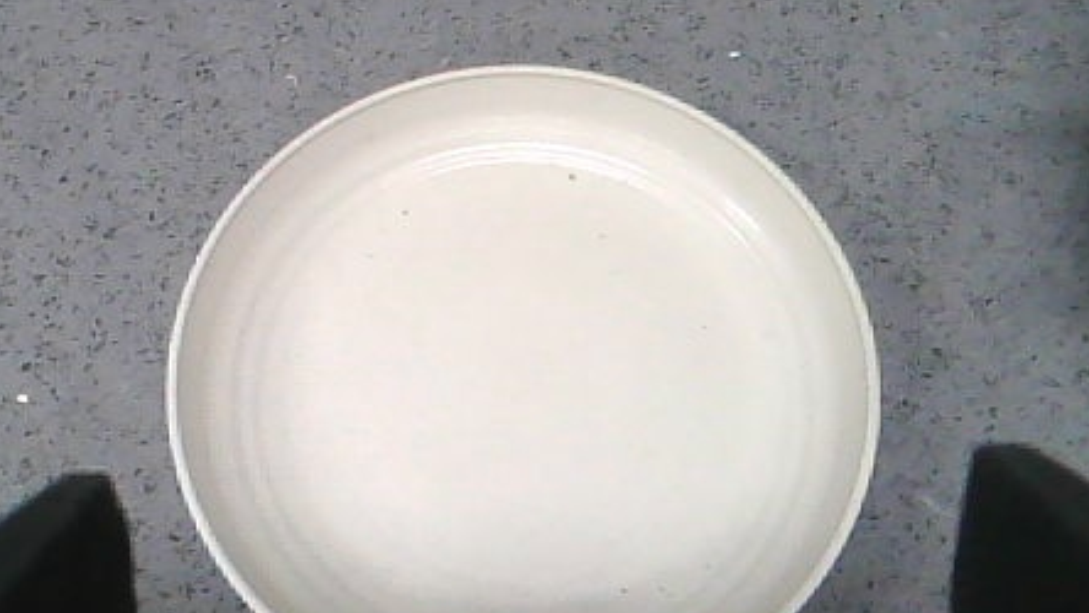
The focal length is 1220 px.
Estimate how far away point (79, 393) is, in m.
0.355
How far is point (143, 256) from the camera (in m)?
0.378
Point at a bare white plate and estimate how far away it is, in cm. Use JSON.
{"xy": [523, 383], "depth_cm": 35.0}
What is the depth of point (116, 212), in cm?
38.6
